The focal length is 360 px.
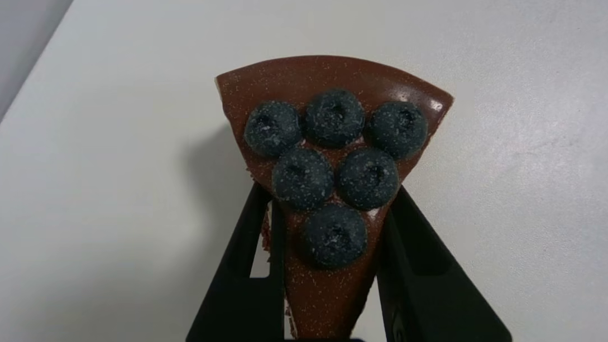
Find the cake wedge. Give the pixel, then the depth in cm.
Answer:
[330, 114], 8.7 cm

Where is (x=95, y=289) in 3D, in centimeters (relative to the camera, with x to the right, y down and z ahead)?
(-9.7, 5.5, 16.2)

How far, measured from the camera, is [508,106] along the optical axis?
6.10 inches

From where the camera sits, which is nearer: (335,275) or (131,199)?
(335,275)

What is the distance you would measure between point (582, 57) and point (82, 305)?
0.809 ft

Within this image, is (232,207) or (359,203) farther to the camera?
(232,207)

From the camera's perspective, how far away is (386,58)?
6.45 inches

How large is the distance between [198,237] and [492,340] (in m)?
0.127

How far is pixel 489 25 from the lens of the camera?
0.161 metres

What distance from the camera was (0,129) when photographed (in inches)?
6.86

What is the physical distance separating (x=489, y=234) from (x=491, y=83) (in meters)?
0.064

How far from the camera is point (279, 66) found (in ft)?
0.310

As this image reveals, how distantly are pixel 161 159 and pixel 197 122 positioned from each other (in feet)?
0.082

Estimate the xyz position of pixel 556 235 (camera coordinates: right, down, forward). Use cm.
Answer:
(10.1, 2.6, 14.6)

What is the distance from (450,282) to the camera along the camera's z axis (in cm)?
7.5

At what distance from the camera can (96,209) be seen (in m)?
0.168

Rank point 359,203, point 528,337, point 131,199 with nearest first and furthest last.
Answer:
point 359,203 → point 528,337 → point 131,199

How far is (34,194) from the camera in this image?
17.2 centimetres
